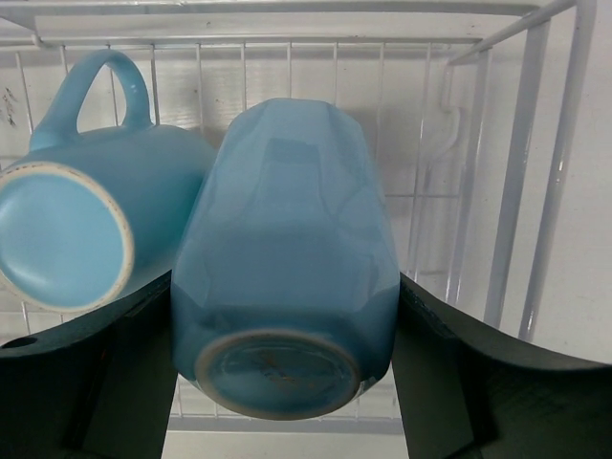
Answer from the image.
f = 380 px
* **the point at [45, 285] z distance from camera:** 131 mm
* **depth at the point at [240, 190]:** 113 mm
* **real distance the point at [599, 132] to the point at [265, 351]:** 288 mm
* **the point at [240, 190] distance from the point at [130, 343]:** 51 mm
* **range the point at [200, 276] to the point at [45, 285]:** 71 mm
